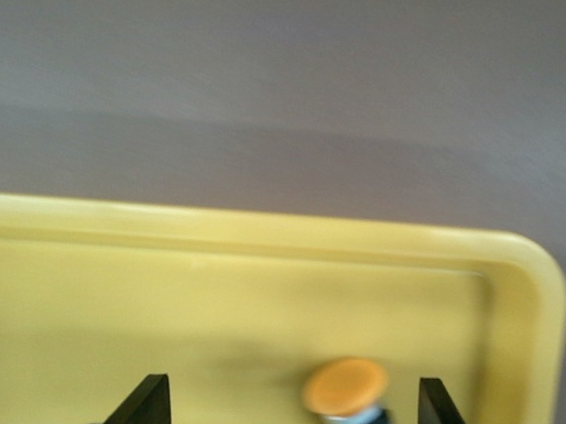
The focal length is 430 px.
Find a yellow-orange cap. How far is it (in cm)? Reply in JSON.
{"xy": [348, 388], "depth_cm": 20.2}
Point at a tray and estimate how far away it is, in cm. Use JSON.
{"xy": [138, 310], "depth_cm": 21.3}
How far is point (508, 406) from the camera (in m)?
0.215
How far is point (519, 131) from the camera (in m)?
0.221
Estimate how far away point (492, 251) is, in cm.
19.7
